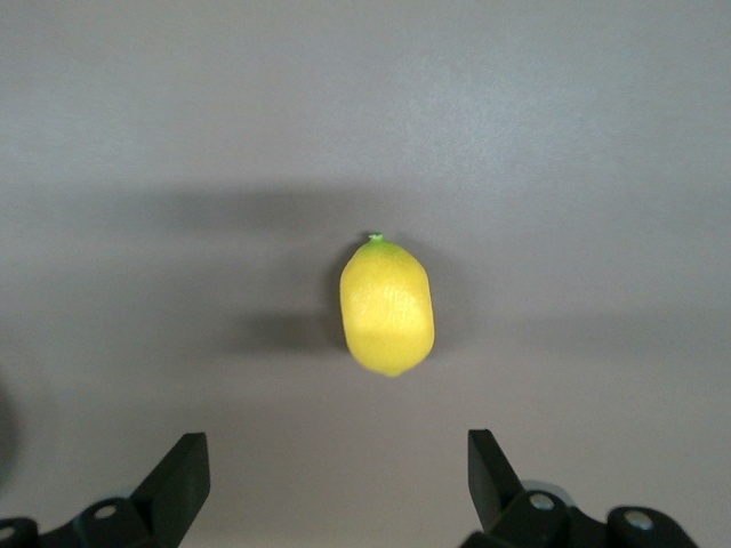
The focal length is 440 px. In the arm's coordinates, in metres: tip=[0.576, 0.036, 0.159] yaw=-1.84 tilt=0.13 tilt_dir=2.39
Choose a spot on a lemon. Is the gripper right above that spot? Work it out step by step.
Lemon: at (387, 306)
Where the gripper would land: (358, 334)
Offset right in the picture ≈ 0.018 m
Offset up in the picture ≈ 0.018 m
Picture right, in the arm's axes = (cos(yaw), sin(yaw)) = (cos(-1.84), sin(-1.84)) = (-0.266, -0.964)
Picture up, in the arm's axes = (-sin(yaw), cos(yaw)) = (0.964, -0.266)
Move = offset right × picture right + offset up × picture up = 0.018 × (-0.266, -0.964) + 0.018 × (0.964, -0.266) = (0.013, -0.022) m
Goal = tip + move = (0.576, 0.036) + (0.013, -0.022) = (0.589, 0.014) m
Distance to move = √(0.013² + (-0.022)²) = 0.026 m
Lined up (within 0.02 m)? 0.026 ≥ 0.02, so no
